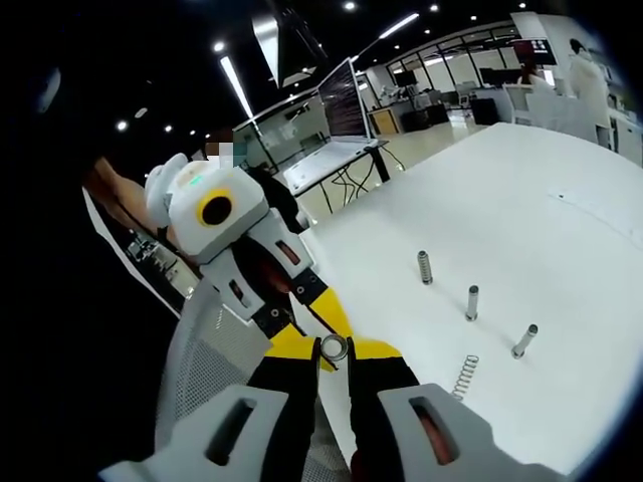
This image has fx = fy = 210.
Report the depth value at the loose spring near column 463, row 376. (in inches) 6.5 inches
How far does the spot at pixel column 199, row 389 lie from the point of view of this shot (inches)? 6.6 inches
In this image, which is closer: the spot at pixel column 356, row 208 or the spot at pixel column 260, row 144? the spot at pixel column 356, row 208
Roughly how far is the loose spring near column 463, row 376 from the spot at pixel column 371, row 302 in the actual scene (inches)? 7.1 inches
